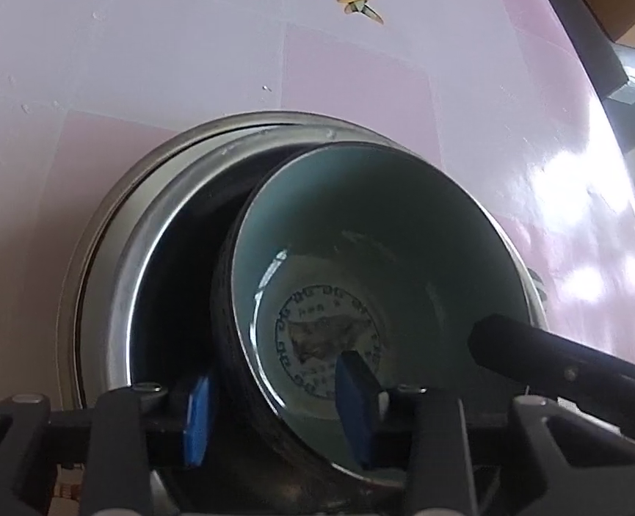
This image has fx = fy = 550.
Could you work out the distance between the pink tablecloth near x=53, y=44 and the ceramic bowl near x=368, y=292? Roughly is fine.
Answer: It comes to 18 cm.
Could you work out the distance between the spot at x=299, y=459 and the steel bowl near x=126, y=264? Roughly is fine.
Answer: It comes to 7 cm.
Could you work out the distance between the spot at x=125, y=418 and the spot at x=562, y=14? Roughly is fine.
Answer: It comes to 89 cm.
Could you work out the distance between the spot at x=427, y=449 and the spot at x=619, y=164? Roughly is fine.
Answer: It comes to 42 cm.
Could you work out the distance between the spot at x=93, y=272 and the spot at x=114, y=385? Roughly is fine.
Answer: It comes to 4 cm.
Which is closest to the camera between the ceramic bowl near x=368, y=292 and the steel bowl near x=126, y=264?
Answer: The steel bowl.
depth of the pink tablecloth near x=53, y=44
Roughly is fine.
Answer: Around 22 cm.
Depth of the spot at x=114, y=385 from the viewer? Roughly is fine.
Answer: Depth: 13 cm.
